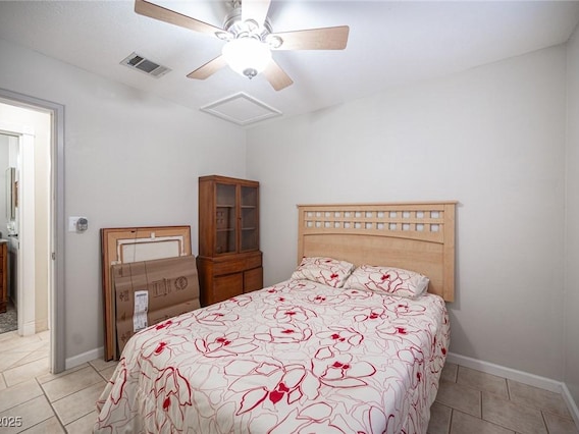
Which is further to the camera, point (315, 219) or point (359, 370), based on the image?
point (315, 219)

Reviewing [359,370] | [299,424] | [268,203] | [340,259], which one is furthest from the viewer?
[268,203]

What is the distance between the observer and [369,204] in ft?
9.20

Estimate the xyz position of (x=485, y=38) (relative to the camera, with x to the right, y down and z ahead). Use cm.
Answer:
(140, -127, 193)

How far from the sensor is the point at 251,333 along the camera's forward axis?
1.60 meters

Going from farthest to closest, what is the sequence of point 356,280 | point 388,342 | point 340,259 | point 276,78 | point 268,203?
1. point 268,203
2. point 340,259
3. point 356,280
4. point 276,78
5. point 388,342

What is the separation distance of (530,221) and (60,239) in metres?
3.76

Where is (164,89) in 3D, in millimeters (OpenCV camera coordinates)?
(-1267, -1298, 2755)

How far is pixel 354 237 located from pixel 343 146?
1.03m

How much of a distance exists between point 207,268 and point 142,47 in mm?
2146

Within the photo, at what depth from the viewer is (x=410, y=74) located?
2433mm

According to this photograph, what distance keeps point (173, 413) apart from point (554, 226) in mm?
2715

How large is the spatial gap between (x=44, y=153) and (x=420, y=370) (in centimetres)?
400

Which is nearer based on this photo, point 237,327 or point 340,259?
point 237,327

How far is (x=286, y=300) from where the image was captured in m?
2.22

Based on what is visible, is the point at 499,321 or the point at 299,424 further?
the point at 499,321

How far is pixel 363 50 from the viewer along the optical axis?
2.08m

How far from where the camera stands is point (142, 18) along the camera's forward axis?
178 centimetres

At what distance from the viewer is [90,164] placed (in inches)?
95.8

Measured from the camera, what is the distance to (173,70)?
2399mm

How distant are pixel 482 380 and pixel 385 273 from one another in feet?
3.54

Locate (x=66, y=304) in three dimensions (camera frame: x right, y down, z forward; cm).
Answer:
(-190, 74, 232)

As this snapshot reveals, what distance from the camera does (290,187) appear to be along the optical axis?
347 cm
